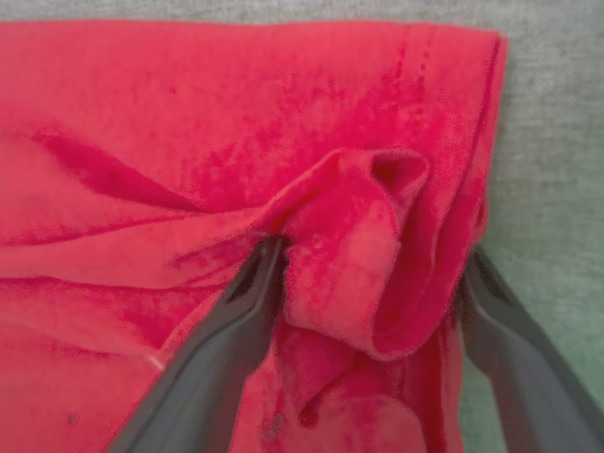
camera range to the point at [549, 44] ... 7.7 cm.
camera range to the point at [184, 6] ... 10.8 cm.
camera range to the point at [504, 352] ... 7.0 cm.
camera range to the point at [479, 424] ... 9.6 cm.
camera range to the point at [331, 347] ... 10.2 cm.
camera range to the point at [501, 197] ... 8.6 cm.
